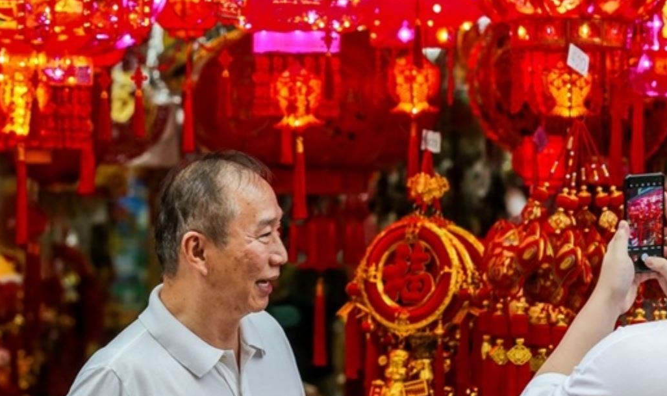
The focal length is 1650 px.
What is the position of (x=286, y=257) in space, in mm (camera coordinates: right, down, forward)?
(-73, 93, 2595)

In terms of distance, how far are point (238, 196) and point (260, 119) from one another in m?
2.54

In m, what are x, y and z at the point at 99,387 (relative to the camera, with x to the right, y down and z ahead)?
(-0.34, 0.28, 2.40)

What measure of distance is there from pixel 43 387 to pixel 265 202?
18.4 feet

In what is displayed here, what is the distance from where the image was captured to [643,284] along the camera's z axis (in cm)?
364

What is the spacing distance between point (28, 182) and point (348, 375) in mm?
3354

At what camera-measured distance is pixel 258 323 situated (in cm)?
270

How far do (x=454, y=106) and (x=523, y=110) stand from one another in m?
1.70

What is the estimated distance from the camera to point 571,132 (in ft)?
12.5

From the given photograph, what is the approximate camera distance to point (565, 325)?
11.9 feet

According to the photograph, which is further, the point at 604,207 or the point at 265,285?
the point at 604,207

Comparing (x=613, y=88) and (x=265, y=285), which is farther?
(x=613, y=88)

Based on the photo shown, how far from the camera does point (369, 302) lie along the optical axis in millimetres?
3961

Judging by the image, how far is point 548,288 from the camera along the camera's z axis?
144 inches

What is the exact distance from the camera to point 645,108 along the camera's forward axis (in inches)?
178

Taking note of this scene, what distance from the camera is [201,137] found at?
5218 millimetres

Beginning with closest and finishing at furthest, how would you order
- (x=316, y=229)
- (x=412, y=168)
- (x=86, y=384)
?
(x=86, y=384) → (x=412, y=168) → (x=316, y=229)

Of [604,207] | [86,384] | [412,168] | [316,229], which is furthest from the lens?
[316,229]

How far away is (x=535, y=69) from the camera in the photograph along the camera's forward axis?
150 inches

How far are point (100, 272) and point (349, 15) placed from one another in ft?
15.6

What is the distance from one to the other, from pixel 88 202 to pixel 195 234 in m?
6.16

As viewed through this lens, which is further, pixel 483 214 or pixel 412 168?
pixel 483 214

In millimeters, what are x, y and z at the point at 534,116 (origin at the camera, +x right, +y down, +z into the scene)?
(545, -220, 4473)
